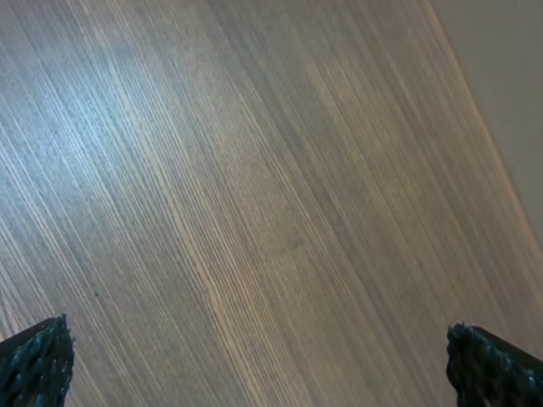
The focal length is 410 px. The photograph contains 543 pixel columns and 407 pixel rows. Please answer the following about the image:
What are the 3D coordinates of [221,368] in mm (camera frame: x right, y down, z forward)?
(-39, 129, 316)

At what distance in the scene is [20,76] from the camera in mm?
296

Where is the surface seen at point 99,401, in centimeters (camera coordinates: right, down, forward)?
(-12.1, 13.8, 28.1)

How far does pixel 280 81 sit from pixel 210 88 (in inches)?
2.71

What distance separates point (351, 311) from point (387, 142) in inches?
6.84

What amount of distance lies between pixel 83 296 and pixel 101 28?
0.695ft

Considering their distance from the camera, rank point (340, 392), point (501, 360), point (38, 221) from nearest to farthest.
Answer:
point (501, 360) → point (38, 221) → point (340, 392)

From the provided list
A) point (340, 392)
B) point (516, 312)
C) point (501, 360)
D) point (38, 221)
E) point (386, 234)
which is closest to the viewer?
point (501, 360)

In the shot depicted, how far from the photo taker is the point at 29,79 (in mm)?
298

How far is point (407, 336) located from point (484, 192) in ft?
0.631

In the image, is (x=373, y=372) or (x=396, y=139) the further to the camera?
(x=396, y=139)

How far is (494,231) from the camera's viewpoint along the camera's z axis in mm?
454

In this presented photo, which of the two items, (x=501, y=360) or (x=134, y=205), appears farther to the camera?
(x=134, y=205)

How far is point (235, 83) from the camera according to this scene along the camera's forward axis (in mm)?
362

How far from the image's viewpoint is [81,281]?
28.9cm

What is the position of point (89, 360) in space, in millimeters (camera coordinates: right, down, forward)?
(-128, 110, 283)

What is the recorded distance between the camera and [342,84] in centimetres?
40.7

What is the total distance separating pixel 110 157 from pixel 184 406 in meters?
0.196

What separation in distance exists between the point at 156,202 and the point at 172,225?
22 millimetres

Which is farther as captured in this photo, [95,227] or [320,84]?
[320,84]

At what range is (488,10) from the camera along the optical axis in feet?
1.370

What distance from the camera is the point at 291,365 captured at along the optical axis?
0.338 meters

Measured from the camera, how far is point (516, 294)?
451 mm
